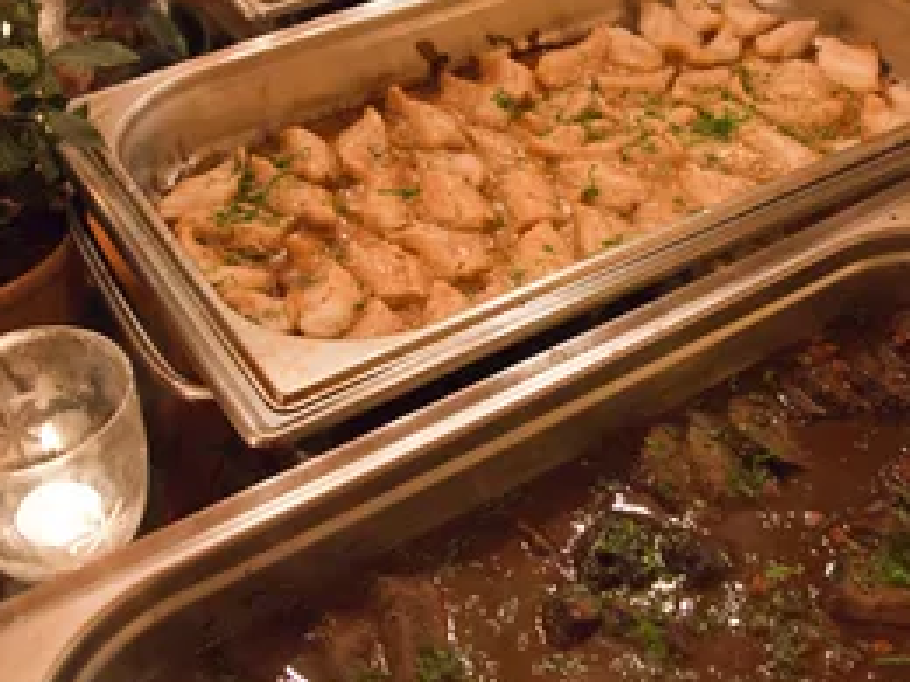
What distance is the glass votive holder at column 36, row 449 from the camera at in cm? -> The distance between the lens and the glass votive holder at column 36, row 449 is 82.3 cm.
